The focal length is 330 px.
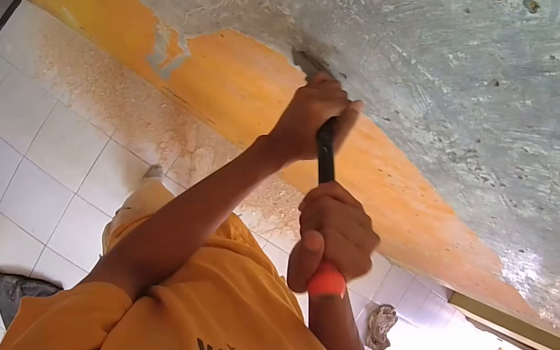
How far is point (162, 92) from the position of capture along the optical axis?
1315 millimetres

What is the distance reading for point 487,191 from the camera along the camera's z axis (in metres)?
0.463

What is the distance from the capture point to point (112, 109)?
1271 mm

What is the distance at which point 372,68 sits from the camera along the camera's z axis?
1.246ft

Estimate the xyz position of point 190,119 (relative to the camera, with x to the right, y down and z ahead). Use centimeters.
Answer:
(-39.4, -24.5, 141.4)

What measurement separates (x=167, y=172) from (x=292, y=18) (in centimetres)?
117.3

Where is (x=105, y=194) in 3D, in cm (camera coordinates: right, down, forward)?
(-76.3, 9.3, 130.2)

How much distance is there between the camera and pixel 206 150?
1507 millimetres

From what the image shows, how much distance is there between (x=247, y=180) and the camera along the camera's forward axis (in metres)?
0.404

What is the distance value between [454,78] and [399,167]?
34.8 centimetres

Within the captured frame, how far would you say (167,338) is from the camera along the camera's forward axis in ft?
0.777

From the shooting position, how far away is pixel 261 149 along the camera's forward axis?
0.425 m

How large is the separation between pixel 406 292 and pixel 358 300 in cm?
51.1

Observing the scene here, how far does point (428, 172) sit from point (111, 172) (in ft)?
4.088

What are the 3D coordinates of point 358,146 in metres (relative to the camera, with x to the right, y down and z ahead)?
(0.162, -0.056, 0.659)

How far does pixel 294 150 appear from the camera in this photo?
0.411 metres

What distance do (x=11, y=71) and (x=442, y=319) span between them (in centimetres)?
349.0
